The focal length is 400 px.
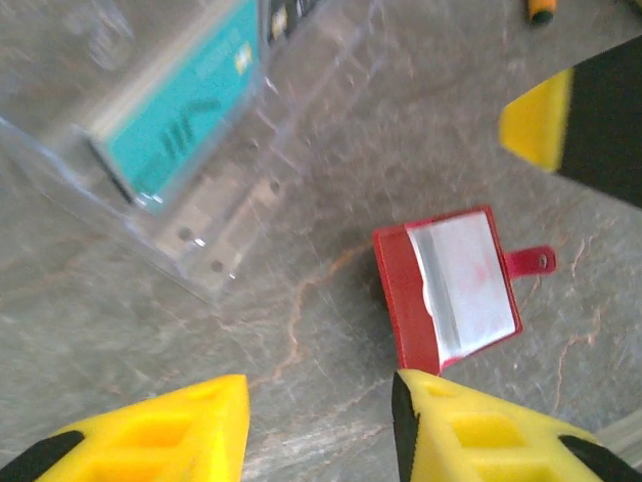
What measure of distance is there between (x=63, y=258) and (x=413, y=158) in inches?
9.25

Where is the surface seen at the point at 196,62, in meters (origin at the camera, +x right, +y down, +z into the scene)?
(-0.045, -0.065, 0.145)

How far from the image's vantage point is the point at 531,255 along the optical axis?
11.90 inches

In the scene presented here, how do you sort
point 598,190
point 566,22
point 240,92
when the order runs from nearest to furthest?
point 598,190, point 240,92, point 566,22

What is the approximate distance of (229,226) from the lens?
23.5 centimetres

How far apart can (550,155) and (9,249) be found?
23.8cm

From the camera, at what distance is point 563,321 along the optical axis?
0.347 meters

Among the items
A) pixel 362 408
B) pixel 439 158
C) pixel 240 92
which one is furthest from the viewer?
pixel 439 158

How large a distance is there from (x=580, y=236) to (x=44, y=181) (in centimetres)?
41.9

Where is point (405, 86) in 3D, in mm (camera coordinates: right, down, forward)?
(65, -119, 310)

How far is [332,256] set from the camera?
26.1cm

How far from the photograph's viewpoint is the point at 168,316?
21.4cm

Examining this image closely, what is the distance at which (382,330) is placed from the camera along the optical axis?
0.883 ft

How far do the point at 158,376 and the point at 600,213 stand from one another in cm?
41.4

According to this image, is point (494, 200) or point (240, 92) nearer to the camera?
point (240, 92)

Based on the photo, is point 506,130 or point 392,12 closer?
point 506,130

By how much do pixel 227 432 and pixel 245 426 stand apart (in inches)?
0.67

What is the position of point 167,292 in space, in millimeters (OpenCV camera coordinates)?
(-83, 28, 216)

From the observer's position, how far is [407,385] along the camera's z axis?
81 millimetres

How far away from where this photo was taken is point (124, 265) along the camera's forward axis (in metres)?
0.208

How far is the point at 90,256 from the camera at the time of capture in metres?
0.202

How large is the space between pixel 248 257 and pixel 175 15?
152mm

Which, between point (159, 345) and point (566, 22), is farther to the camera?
point (566, 22)
